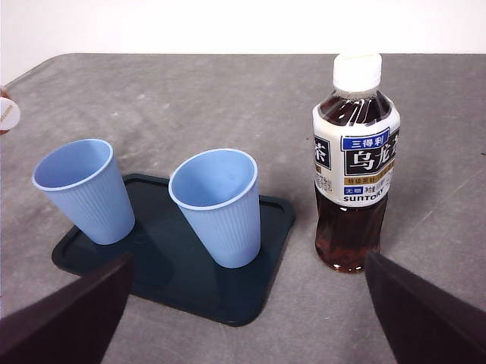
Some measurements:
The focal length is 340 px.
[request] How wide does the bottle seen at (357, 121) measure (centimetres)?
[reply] 5.7 centimetres wide.
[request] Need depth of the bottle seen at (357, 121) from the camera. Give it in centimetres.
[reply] Somewhere near 22.9 centimetres.
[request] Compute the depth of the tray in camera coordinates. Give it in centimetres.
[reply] It's 36.4 centimetres away.
